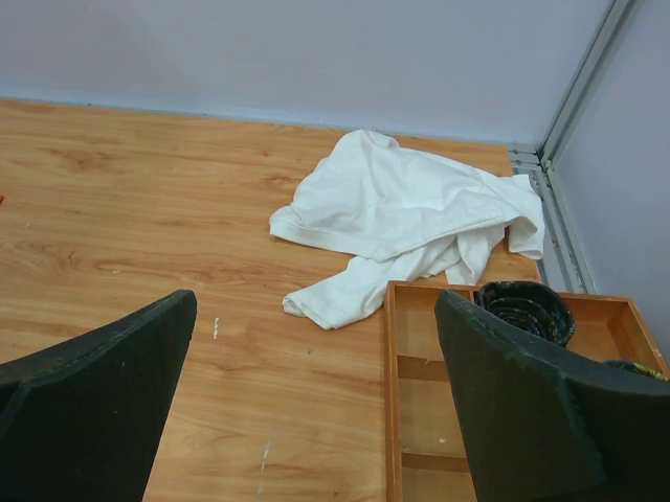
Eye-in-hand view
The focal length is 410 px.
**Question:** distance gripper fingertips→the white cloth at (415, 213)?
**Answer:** 37.7 cm

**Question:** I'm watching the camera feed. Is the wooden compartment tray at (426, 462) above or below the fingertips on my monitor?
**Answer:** below

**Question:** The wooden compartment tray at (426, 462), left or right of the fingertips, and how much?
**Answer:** right 8.9 cm

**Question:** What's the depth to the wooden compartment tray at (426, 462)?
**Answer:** 35.1 cm

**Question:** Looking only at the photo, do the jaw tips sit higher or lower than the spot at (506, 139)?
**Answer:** lower

